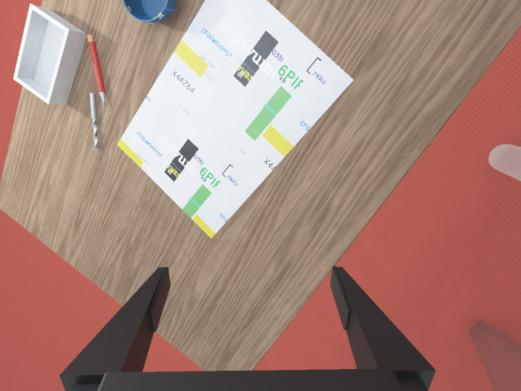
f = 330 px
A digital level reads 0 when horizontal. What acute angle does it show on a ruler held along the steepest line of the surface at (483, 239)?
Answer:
0°
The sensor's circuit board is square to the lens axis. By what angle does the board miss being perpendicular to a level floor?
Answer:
67°
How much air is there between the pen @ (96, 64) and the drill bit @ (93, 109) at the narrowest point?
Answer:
1.2 centimeters
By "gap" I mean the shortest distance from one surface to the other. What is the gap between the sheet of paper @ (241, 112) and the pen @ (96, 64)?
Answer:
4.6 centimeters
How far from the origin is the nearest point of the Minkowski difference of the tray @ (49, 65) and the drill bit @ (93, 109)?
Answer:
4.0 centimeters
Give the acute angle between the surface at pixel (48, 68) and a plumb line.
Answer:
90°
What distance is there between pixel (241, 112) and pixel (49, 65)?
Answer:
33.2 centimeters
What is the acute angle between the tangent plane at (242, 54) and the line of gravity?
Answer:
90°
